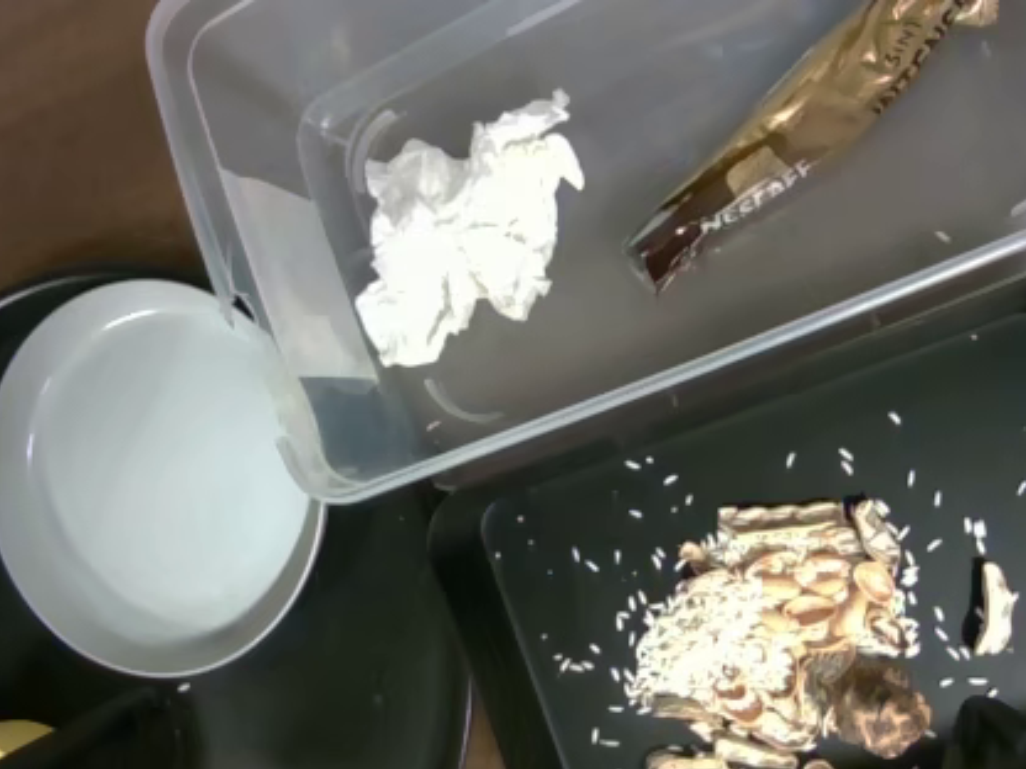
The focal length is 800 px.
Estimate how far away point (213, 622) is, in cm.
39.0
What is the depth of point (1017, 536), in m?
0.311
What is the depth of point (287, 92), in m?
0.337
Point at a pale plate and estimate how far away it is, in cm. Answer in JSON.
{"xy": [156, 521], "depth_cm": 39.5}
